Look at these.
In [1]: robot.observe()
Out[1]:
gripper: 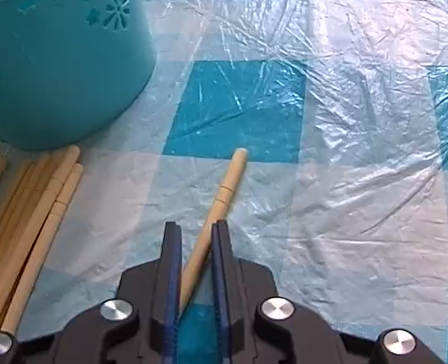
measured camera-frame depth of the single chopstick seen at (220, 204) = 139 mm
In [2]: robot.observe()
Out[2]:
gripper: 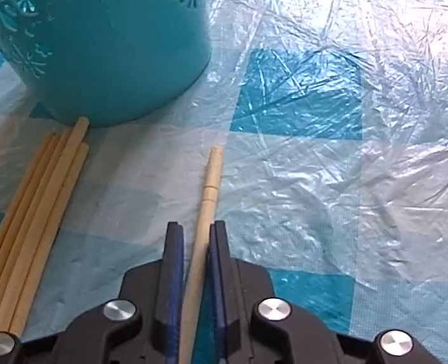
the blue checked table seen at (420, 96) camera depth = 155 mm
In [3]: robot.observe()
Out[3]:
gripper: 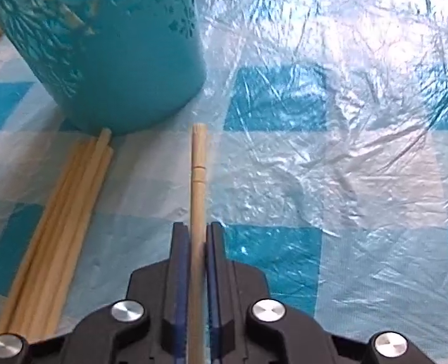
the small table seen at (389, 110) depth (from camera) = 193 mm
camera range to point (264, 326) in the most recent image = 78 mm
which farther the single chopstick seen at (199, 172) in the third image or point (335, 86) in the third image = Point (335, 86) in the third image
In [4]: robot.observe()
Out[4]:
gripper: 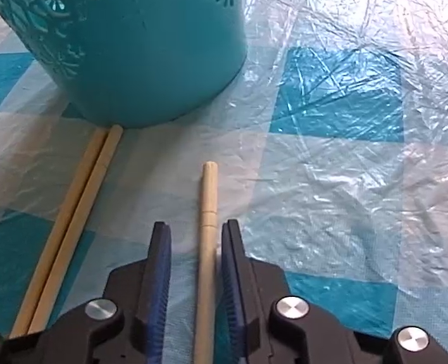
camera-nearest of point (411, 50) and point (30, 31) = Point (30, 31)
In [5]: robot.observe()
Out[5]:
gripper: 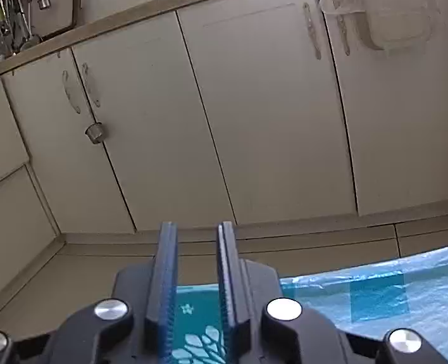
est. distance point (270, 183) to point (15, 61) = 930 mm
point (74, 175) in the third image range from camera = 206 mm
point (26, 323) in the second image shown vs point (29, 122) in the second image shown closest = Point (26, 323) in the second image shown
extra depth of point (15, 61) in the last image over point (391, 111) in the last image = 224 mm
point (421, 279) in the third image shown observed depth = 136 mm
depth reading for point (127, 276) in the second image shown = 97 mm
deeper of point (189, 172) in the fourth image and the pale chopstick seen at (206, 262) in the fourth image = Point (189, 172) in the fourth image
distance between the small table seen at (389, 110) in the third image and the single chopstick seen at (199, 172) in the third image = 113 mm
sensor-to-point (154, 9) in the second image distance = 138 mm
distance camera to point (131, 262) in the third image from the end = 168 mm
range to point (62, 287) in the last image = 1237 mm
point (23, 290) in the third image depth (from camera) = 163 mm
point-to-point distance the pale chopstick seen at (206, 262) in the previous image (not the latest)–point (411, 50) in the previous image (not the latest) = 136 mm
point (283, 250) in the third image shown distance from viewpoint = 159 mm
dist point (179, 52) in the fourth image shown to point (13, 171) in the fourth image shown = 104 mm
